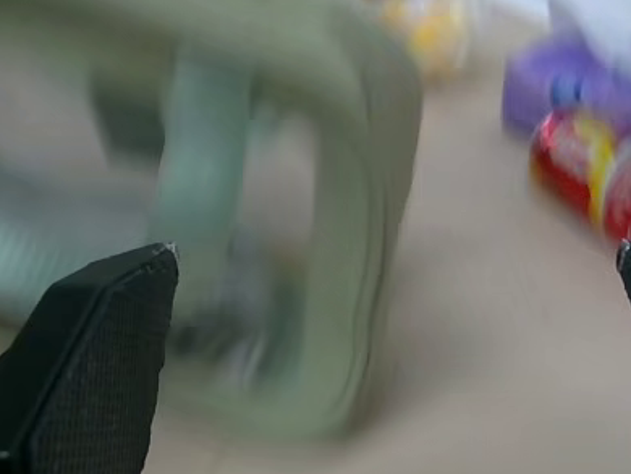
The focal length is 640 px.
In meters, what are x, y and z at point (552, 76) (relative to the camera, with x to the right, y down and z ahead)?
(0.162, -0.109, 0.423)

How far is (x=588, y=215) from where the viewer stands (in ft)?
1.167

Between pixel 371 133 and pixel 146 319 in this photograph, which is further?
pixel 371 133

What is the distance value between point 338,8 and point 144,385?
12.3 centimetres

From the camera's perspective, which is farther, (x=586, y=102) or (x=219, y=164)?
(x=586, y=102)

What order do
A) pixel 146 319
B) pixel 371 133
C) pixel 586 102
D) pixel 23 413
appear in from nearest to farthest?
pixel 23 413 < pixel 146 319 < pixel 371 133 < pixel 586 102

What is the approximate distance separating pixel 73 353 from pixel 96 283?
0.013 m

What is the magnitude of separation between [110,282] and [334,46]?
99 millimetres

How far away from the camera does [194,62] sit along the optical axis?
6.47 inches

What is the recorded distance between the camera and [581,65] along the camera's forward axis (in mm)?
418

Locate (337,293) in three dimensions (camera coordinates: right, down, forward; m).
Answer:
(0.007, 0.016, 0.186)

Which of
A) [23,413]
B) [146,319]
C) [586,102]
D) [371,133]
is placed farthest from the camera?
[586,102]

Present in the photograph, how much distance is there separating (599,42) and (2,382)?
0.453m

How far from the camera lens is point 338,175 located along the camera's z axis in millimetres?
166

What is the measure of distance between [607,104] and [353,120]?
0.295 m

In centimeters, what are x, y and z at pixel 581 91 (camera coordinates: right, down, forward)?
(17.4, -9.5, 40.4)

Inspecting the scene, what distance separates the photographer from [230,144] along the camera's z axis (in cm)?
17.5

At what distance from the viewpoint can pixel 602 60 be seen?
1.349ft

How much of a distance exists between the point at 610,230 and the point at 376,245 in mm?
220

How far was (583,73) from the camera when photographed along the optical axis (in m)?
0.412

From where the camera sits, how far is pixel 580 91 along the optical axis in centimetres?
40.5

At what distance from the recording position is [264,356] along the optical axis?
0.229 meters
